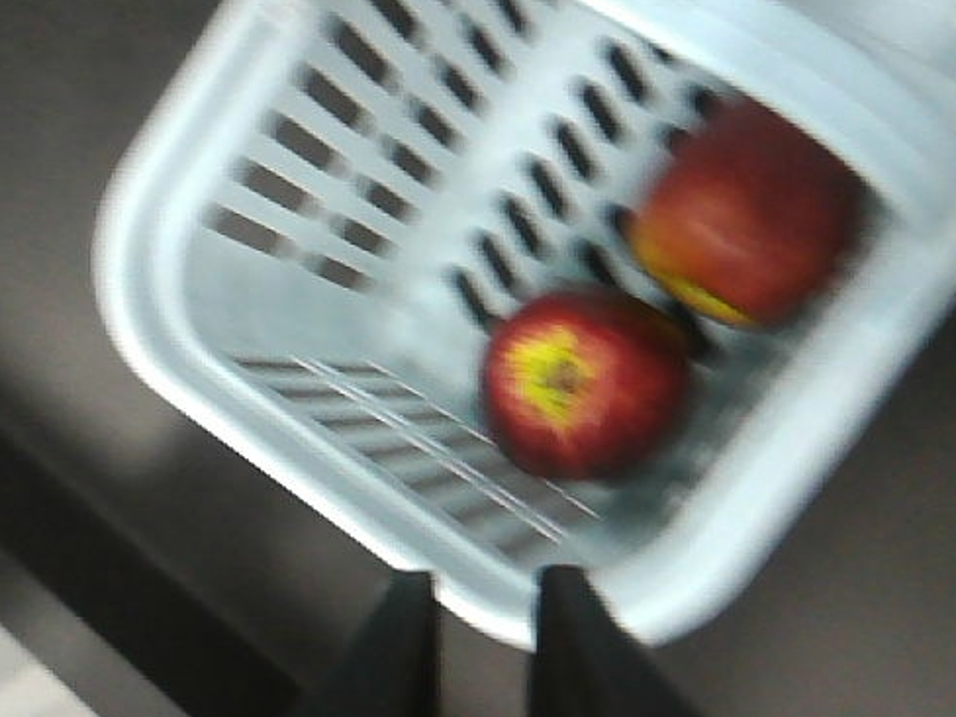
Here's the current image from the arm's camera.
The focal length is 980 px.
how far till the fingertips are even with the red apple near (586, 371)
I need it in millimetres. Answer in a sentence. -> I'd say 191 mm.
Project the fingertip-to-basket vector onto the approach axis: how long is it (millimetres)? Answer in a sentence. -> The basket is 253 mm ahead.
Sideways move to line up with the red apple near (586, 371), please. I need it in millimetres. Tell me briefly. -> 35 mm to the right or so.
Please report the left/right offset of the basket from the gripper. I need it in millimetres. Tell me briefly. -> 29 mm to the left, more or less.
up or down in the picture so the gripper points at the basket
Answer in a sentence. -> Go up to aim at the basket.
